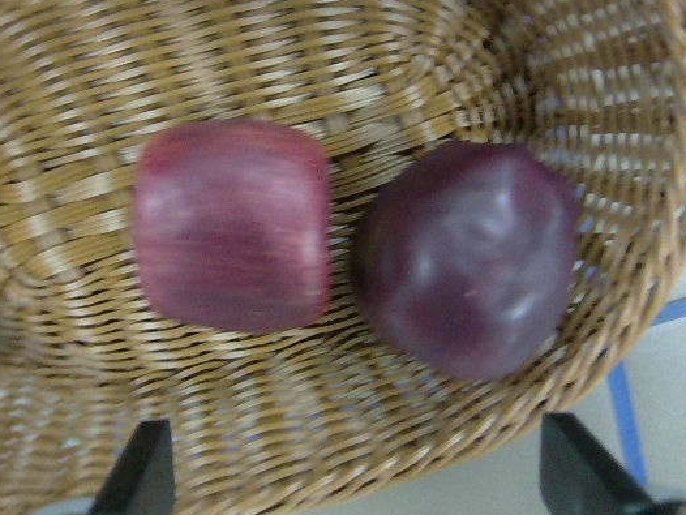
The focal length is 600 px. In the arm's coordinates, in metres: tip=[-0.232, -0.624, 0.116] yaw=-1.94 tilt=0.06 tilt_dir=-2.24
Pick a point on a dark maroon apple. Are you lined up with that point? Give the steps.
Dark maroon apple: at (231, 194)
Where the gripper would land: (321, 313)
Error right in the picture ≈ -0.032 m
Error up in the picture ≈ 0.061 m
Picture right, in the arm's axes = (cos(yaw), sin(yaw)) = (cos(-1.94), sin(-1.94)) = (-0.361, -0.933)
Picture up, in the arm's axes = (-sin(yaw), cos(yaw)) = (0.933, -0.361)
Move = error right * picture right + error up * picture up = -0.032 * (-0.361, -0.933) + 0.061 * (0.933, -0.361) = (0.068, 0.008) m
Target = tip + move = (-0.232, -0.624) + (0.068, 0.008) = (-0.164, -0.616) m
Length of the move = sqrt(0.068^2 + 0.008^2) = 0.068 m
Lined up (within 0.02 m)? 0.068 >= 0.02, so no
